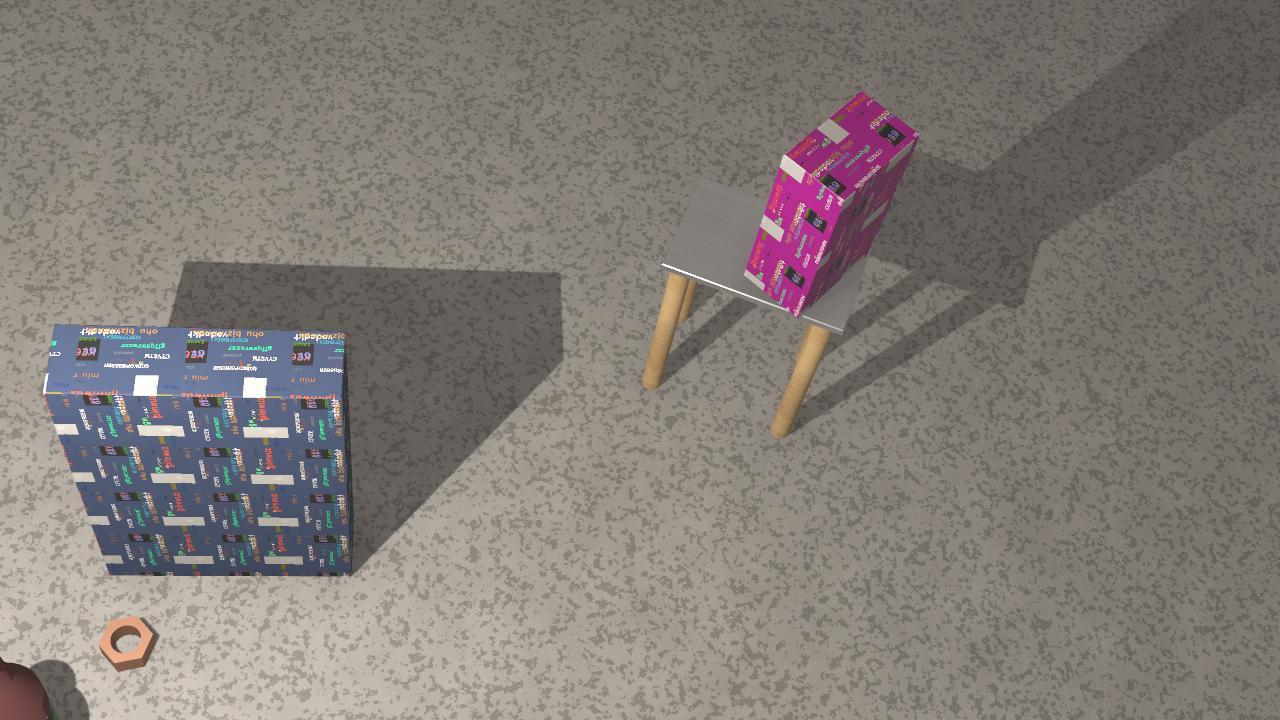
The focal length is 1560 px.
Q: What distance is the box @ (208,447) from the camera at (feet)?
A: 3.9
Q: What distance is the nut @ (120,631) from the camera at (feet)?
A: 4.3
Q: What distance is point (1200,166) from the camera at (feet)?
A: 5.9
